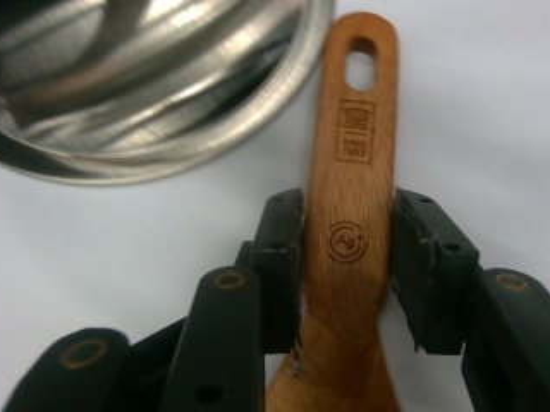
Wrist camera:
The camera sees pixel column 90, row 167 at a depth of 0.127 metres.
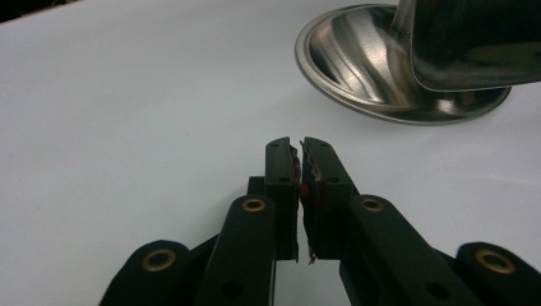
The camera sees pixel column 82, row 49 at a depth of 0.220 metres.
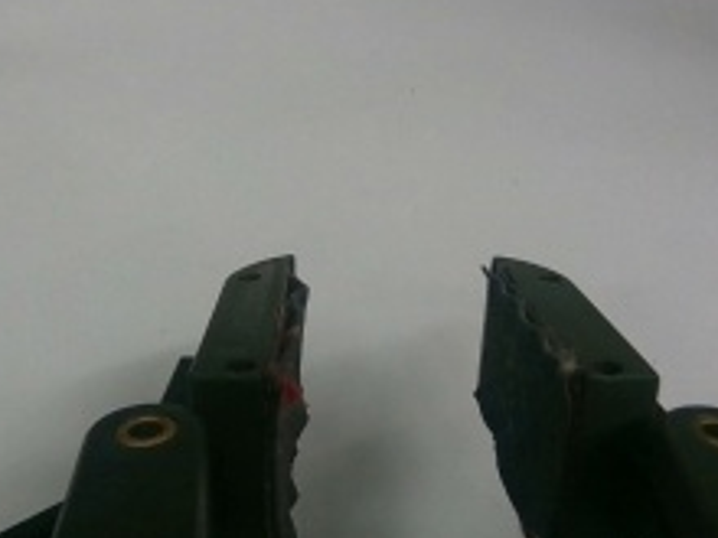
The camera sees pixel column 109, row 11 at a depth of 0.199 metres.
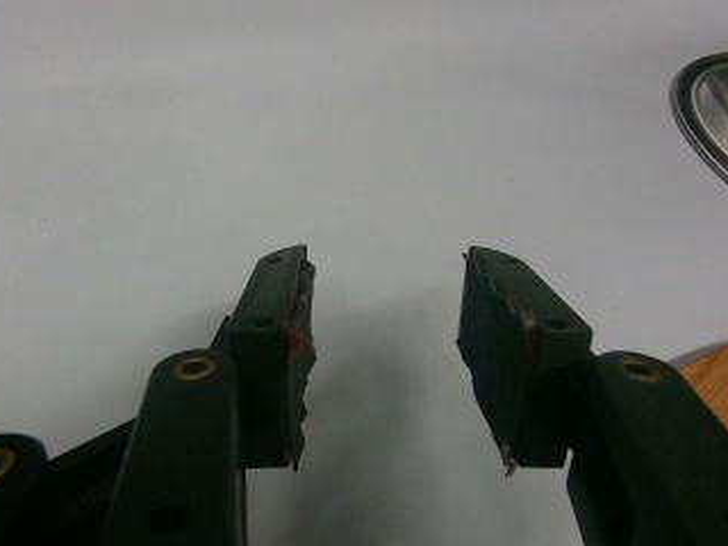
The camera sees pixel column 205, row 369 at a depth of 0.065 metres.
